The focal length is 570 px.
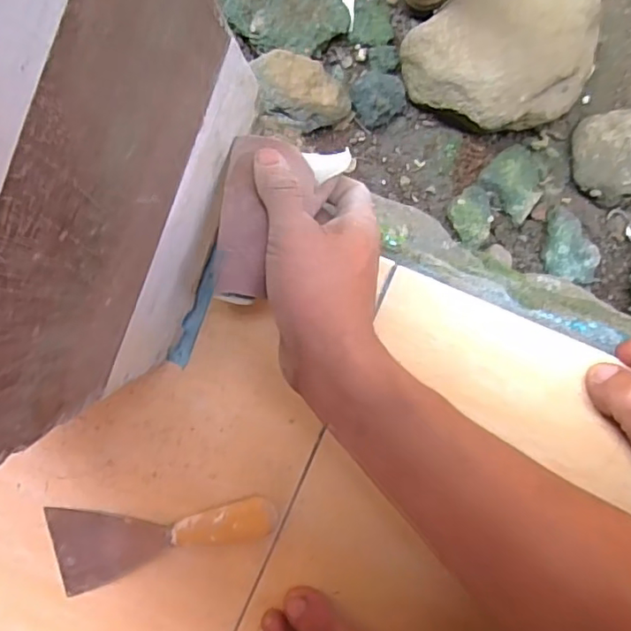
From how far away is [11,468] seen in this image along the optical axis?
429mm

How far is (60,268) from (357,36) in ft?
2.322

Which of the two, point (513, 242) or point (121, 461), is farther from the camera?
point (513, 242)

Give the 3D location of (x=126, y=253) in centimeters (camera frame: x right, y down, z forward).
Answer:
(-8.0, -2.6, 24.2)

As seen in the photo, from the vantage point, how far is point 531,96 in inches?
28.95

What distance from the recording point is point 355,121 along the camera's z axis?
789 millimetres

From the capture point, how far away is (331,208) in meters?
0.352

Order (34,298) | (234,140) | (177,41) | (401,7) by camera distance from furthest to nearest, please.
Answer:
(401,7) → (234,140) → (177,41) → (34,298)

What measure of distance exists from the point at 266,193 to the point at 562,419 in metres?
0.263

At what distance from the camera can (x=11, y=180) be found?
14.3 cm

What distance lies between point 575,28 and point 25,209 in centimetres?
78.2

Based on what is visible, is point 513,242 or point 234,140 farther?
point 513,242

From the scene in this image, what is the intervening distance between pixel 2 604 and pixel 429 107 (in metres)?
0.739

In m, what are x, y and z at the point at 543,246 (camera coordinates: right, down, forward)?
(0.318, -0.097, 0.797)

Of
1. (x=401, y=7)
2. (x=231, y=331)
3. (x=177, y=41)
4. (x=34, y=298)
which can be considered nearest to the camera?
(x=34, y=298)

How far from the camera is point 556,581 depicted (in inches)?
9.57

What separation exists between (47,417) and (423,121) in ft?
2.295

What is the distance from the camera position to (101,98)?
0.171m

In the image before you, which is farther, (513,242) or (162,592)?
(513,242)

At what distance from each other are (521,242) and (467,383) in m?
0.467

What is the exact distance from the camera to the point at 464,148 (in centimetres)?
80.4

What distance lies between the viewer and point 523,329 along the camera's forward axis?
15.30 inches

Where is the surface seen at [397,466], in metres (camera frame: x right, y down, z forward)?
(0.040, 0.073, 0.278)
